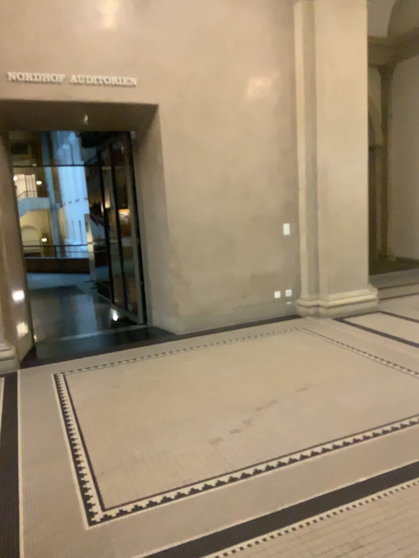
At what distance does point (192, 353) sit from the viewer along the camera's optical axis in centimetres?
489

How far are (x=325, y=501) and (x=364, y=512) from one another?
7.6 inches

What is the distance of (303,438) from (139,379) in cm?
173

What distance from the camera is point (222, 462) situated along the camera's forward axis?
9.10 ft

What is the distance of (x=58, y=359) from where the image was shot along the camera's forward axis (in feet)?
16.2

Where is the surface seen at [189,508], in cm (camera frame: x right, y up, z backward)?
(-10, -121, -237)

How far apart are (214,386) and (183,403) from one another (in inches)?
15.9

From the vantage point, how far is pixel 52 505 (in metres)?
2.44

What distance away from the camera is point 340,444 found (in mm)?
2902

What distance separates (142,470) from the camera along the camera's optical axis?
2723 millimetres

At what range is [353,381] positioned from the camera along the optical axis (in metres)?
3.83

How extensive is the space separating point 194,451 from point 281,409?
0.82 m

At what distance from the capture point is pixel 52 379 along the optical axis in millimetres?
4293

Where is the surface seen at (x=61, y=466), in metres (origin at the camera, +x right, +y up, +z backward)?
(-0.90, -1.18, -2.81)

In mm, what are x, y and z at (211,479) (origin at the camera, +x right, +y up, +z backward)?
(18, -1169, -2605)

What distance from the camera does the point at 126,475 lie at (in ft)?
8.80
